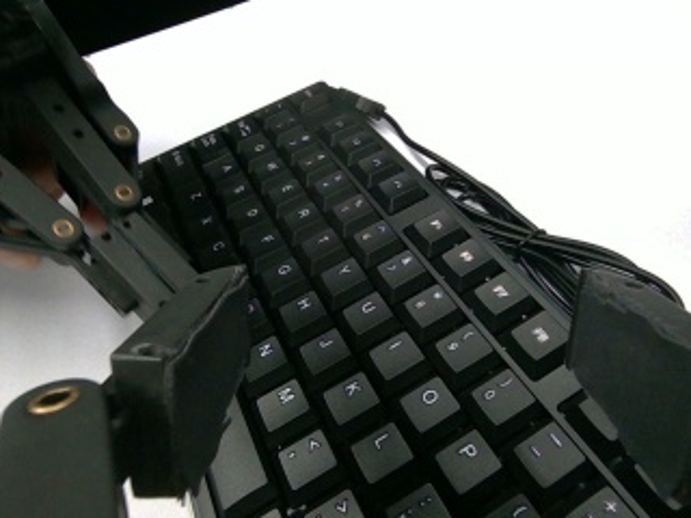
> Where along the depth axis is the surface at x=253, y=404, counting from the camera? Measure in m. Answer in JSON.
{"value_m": 0.152}
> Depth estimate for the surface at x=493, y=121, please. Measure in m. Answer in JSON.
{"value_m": 0.251}
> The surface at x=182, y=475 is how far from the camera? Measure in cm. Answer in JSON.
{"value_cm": 6.7}
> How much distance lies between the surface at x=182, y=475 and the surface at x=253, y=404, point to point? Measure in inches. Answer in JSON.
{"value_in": 3.4}
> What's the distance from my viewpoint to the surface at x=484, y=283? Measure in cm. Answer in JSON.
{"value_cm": 15.8}
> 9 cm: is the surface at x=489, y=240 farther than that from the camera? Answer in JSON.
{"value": true}
